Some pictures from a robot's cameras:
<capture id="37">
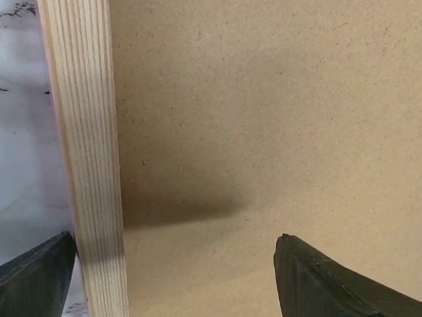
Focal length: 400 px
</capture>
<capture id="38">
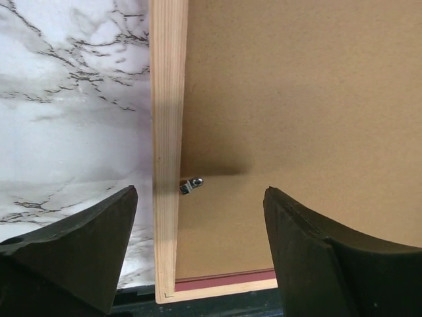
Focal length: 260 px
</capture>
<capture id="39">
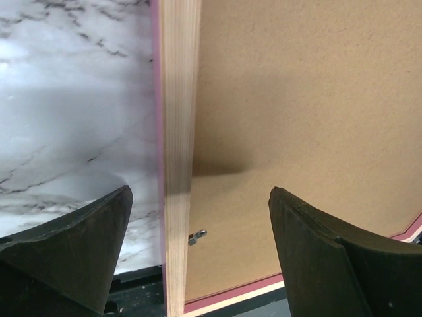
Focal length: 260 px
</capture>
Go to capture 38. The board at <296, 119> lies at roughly six inches from the camera.
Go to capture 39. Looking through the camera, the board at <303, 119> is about seven inches away.
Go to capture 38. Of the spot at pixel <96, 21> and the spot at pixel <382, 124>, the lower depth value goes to the spot at pixel <96, 21>.
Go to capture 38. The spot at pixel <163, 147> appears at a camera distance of six inches.
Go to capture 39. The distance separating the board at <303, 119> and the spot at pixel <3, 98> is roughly six inches.
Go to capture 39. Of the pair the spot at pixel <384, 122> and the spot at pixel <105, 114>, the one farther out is the spot at pixel <384, 122>.
